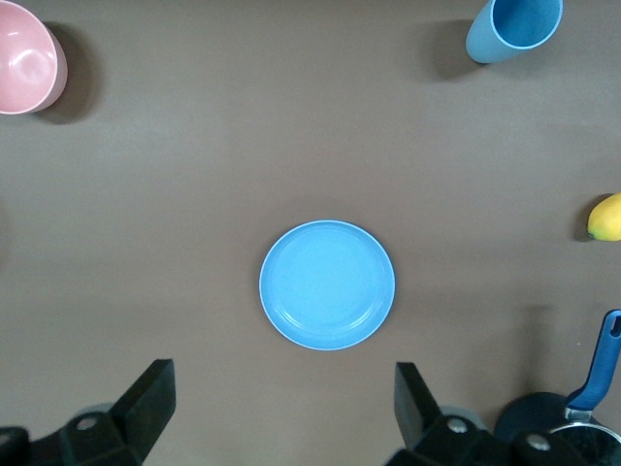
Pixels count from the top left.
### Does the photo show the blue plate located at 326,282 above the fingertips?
yes

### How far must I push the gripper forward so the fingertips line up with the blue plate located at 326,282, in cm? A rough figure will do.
approx. 40 cm

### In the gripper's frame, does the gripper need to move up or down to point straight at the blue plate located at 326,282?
down

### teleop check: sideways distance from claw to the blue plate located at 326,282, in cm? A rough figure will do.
right 3 cm

